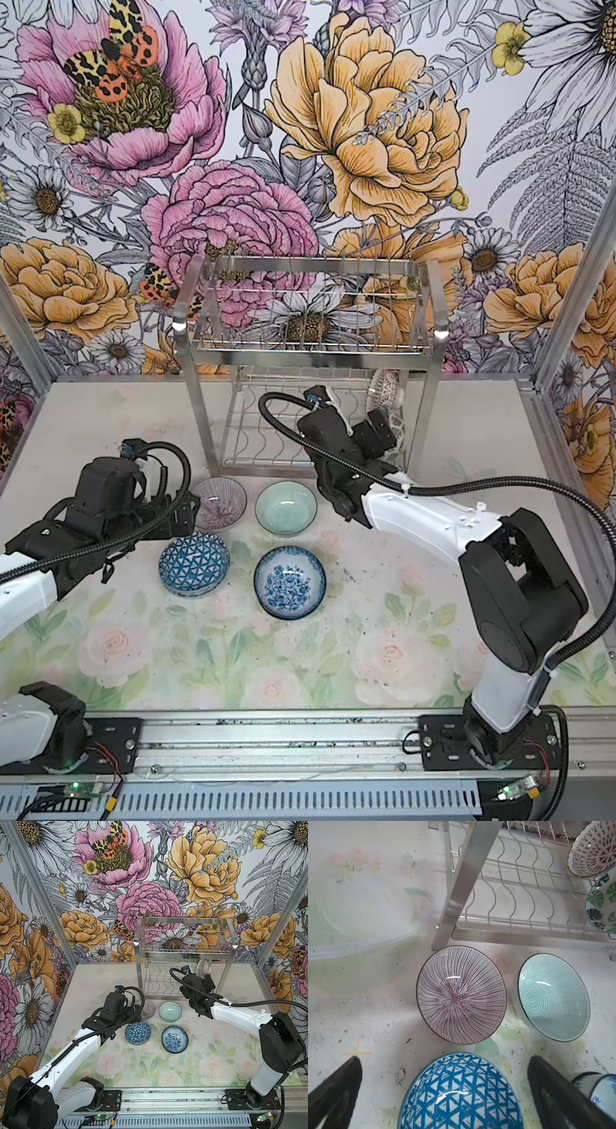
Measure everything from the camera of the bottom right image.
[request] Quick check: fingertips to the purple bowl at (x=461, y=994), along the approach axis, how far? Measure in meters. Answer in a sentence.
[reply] Only counting the approach direction, the purple bowl at (x=461, y=994) is forward of the fingertip plane by 0.151 meters.
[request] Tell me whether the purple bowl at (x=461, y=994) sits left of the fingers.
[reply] No.
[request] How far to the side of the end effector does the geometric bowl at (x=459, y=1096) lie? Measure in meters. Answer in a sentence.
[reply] Taken left-right from the claw, the geometric bowl at (x=459, y=1096) is located 0.018 meters right.
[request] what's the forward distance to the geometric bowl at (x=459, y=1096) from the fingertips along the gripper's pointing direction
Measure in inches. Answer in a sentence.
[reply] Moving straight along its axis, the tool tip reaches the level of the geometric bowl at (x=459, y=1096) after 2.4 inches.
